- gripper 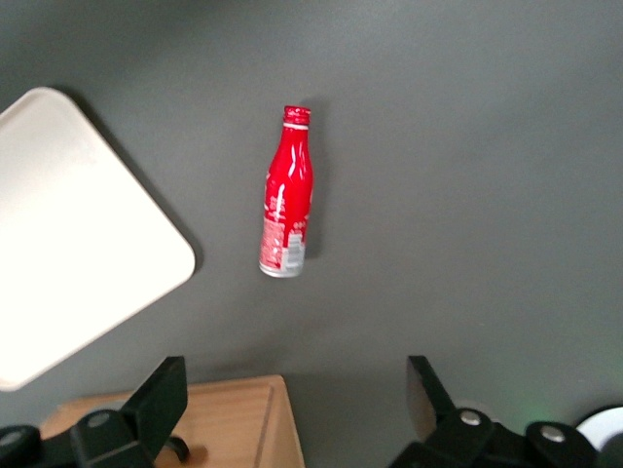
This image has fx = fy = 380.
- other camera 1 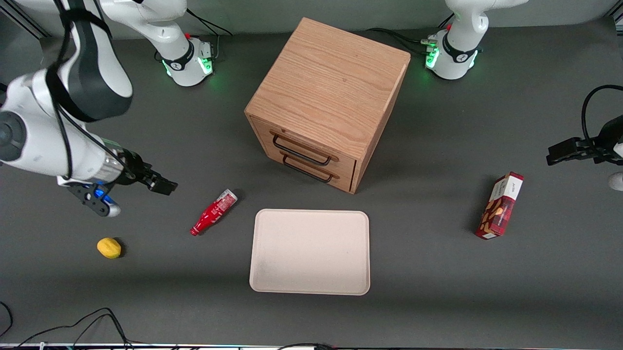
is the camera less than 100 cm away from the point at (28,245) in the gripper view Yes
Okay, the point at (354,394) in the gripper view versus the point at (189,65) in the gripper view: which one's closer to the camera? The point at (189,65) in the gripper view
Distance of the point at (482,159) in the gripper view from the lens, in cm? Around 42.2 cm
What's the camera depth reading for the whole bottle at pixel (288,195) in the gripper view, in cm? Around 39.3 cm
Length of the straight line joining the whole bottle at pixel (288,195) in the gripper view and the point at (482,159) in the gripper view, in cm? Around 22.3 cm
